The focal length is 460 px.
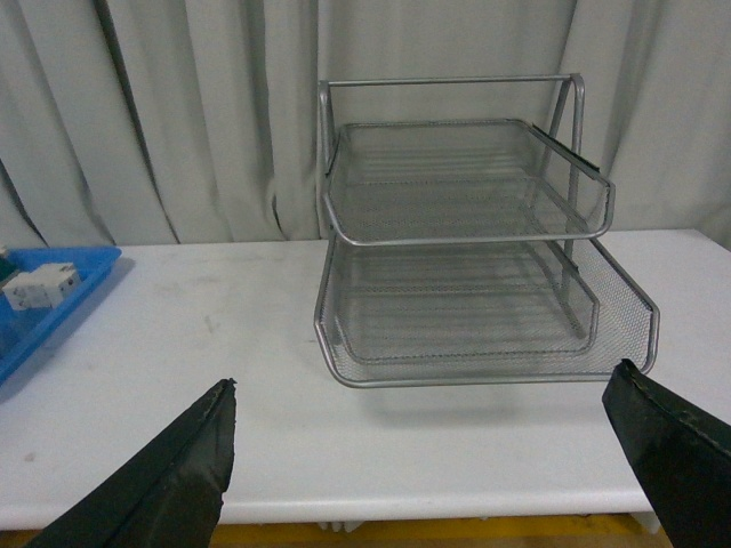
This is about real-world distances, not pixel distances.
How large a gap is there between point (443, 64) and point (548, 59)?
0.142m

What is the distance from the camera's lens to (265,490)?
376 mm

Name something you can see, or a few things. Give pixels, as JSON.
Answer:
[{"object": "rack", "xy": [457, 330]}]

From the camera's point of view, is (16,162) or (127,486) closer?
(127,486)

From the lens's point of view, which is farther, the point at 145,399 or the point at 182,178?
the point at 182,178

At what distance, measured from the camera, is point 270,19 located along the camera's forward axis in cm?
54.8

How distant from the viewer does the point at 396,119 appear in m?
0.664

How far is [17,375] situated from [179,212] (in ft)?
1.019

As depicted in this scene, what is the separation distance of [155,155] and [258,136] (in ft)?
0.491

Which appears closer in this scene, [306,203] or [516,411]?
[516,411]

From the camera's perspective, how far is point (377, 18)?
585 mm

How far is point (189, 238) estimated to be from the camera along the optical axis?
746 mm

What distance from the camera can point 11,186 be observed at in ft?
2.291

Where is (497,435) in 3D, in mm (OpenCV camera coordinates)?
(121, 144, 419)

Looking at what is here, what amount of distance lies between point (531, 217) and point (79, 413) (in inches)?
22.37

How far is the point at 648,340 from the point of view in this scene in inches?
13.43

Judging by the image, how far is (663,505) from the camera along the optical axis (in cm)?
8.3

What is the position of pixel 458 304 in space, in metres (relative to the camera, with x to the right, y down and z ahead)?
(0.121, 0.032, 0.595)
